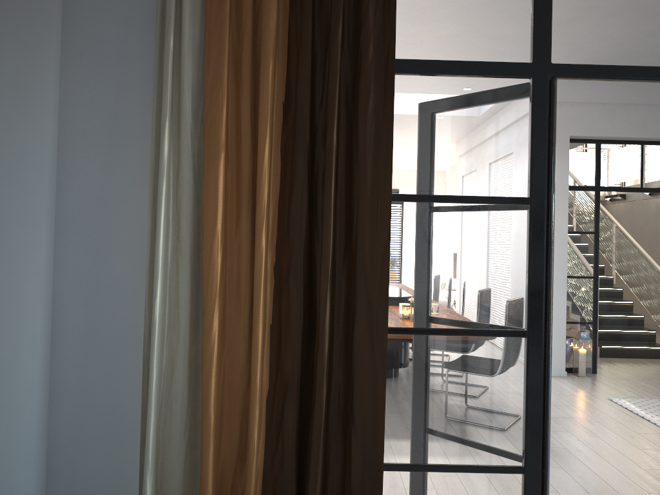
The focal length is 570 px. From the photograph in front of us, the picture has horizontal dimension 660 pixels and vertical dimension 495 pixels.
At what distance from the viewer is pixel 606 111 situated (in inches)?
254

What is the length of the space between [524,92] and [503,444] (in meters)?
1.36

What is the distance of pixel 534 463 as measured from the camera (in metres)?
2.19

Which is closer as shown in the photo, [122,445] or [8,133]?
[8,133]

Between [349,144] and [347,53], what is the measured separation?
0.31 meters

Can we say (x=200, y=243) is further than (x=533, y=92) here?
No

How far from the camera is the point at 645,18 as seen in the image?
7.34ft

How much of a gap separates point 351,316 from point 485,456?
873mm

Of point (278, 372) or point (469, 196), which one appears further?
point (469, 196)

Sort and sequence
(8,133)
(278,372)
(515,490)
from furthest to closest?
(515,490) > (278,372) > (8,133)

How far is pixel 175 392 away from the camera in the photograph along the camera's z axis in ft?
6.22

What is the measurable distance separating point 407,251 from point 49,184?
4.26 ft

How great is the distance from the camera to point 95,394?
77.5 inches

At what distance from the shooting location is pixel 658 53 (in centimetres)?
223

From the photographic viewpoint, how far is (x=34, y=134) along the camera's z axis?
1.82 meters

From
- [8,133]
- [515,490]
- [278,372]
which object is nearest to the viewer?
[8,133]

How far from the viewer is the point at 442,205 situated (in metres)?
2.21

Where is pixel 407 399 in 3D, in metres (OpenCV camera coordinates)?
(0.30, 0.64, 2.20)

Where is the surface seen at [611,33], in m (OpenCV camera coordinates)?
(1.10, -0.78, 2.23)

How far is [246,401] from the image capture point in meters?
1.89

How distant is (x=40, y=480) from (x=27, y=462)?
132mm

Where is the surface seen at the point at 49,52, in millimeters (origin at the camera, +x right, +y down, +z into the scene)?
(-936, -602, 1910)

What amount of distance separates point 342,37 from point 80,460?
1.69m
